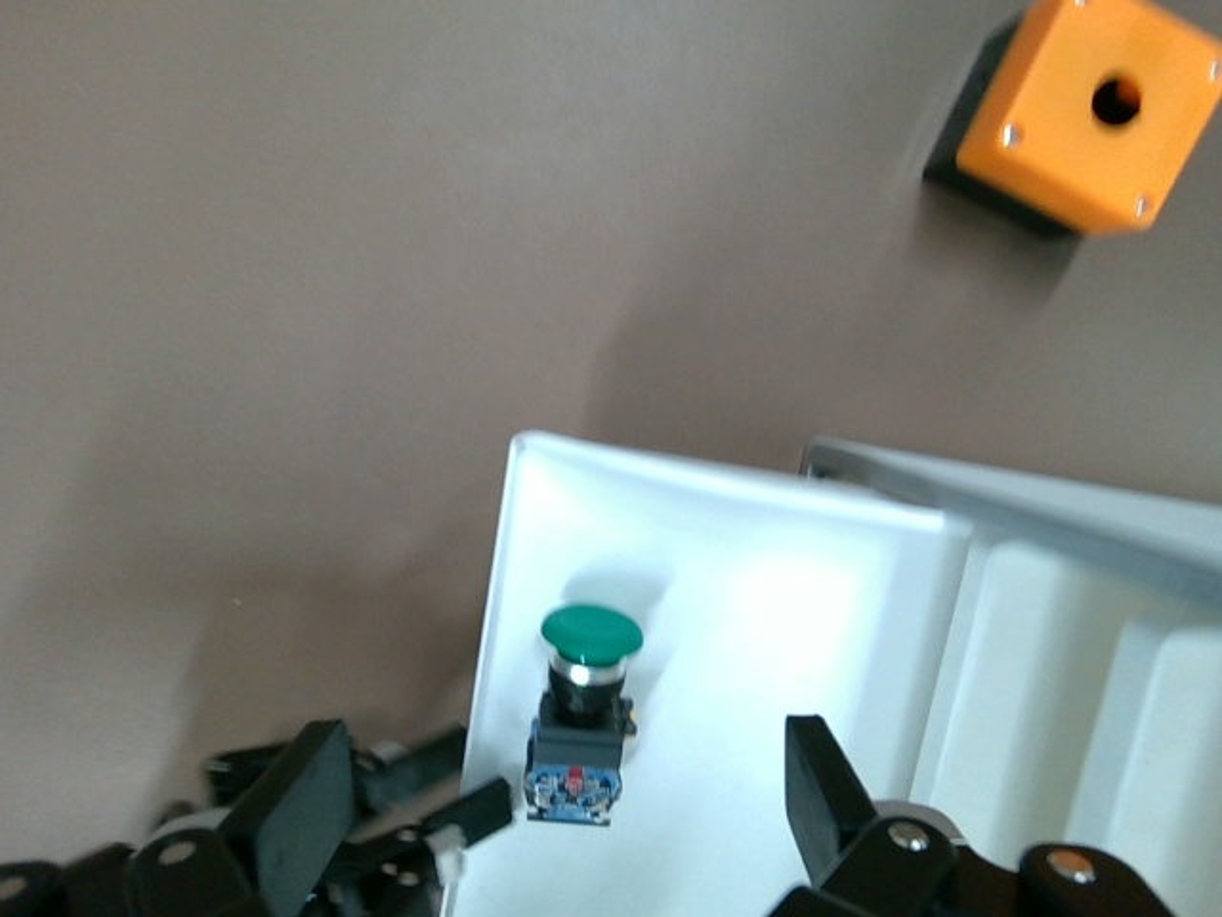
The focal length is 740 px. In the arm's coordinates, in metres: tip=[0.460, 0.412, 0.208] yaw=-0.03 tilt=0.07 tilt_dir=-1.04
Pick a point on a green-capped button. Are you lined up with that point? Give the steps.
Green-capped button: pixel (592, 635)
Spot straight below the gripper: (572, 554)
Offset right in the picture ≈ 0.007 m
Offset up in the picture ≈ -0.023 m
Picture right, in the arm's axes = (cos(yaw), sin(yaw)) = (cos(-0.03), sin(-0.03)) = (1.000, -0.030)
Picture up, in the arm's axes = (-sin(yaw), cos(yaw)) = (0.030, 1.000)
Move = offset right * picture right + offset up * picture up = 0.007 * (1.000, -0.030) + (-0.023) * (0.030, 1.000) = (0.006, -0.023) m
Target = tip + move = (0.460, 0.412) + (0.006, -0.023) = (0.466, 0.389) m
Length of the move = sqrt(0.006^2 + (-0.023)^2) = 0.024 m
Lined up (within 0.02 m)? 0.024 >= 0.02, so no
